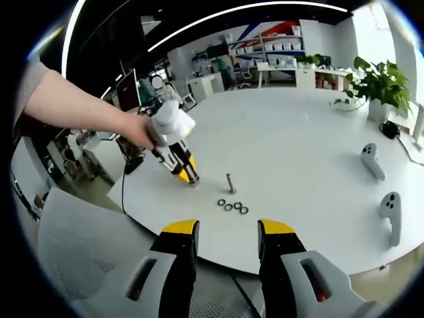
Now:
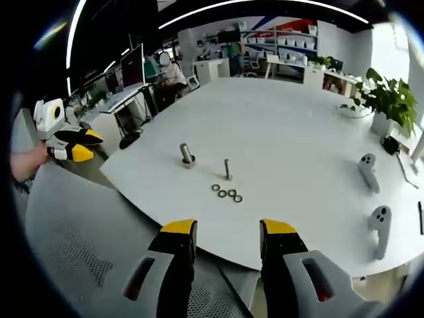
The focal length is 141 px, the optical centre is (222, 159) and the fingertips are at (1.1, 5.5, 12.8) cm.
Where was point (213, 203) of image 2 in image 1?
[220, 217]
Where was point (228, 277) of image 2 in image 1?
[242, 285]
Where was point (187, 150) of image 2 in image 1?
[191, 169]
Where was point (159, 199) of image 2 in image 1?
[168, 219]
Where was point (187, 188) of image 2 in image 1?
[193, 206]
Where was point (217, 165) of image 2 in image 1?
[221, 181]
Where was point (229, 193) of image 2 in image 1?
[235, 206]
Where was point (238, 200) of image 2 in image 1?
[244, 211]
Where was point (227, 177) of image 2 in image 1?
[231, 191]
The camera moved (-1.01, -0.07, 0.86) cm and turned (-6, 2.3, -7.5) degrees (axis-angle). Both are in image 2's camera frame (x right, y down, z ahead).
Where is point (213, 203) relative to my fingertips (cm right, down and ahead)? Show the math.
In image 1: (220, 217)
Lens distortion: small
Without the rotation = (220, 217) rotated by (6, -2.3, 7.5) degrees = (208, 199)
Shift in x = 208 − 213 = -5 px, too small to triangulate
Depth by eye ≈ 28.5 cm
Right of the camera ≈ -1.8 cm
Down from the camera ≈ 9.2 cm
From the fingertips = (right, down, depth) − fingertips = (-1.8, 9.2, 28.5) − (1.1, 5.5, 12.8) = (-2.9, 3.7, 15.7) cm
If I closed now, would that point be between the fingertips? no
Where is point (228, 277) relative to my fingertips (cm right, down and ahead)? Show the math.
In image 1: (242, 285)
Lens distortion: too large to triangulate
Depth by eye ≈ 17.3 cm
Right of the camera ≈ 1.1 cm
Down from the camera ≈ 19.5 cm
From the fingertips = (right, down, depth) − fingertips = (1.1, 19.5, 17.3) − (1.1, 5.5, 12.8) = (0.0, 14.0, 4.5) cm
If I closed now, would that point be between the fingertips? no
